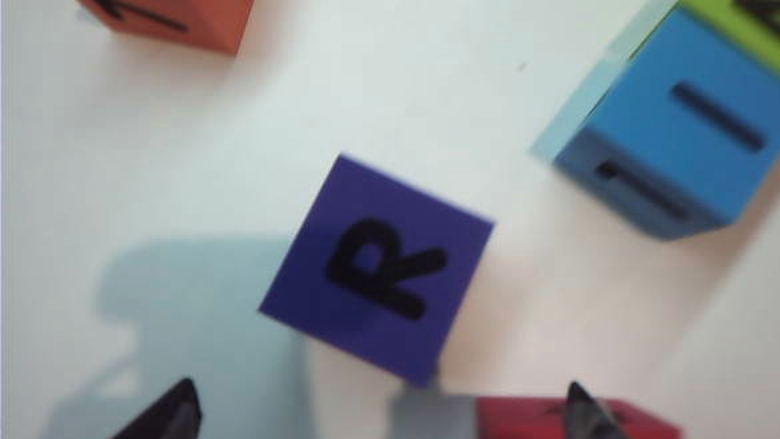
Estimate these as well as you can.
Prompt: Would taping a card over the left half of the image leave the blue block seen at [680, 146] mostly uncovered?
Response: Yes.

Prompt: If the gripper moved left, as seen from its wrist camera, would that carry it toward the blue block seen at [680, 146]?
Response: No.

